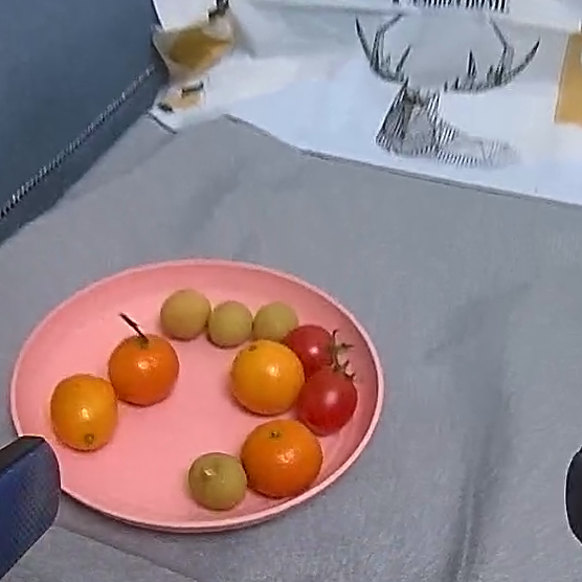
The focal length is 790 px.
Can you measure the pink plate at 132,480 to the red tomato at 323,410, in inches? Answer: approx. 4.1 in
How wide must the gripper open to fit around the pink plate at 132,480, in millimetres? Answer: approx. 197 mm
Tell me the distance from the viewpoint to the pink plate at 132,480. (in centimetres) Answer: approx. 37.3 cm
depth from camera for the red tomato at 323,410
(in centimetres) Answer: approx. 39.9 cm
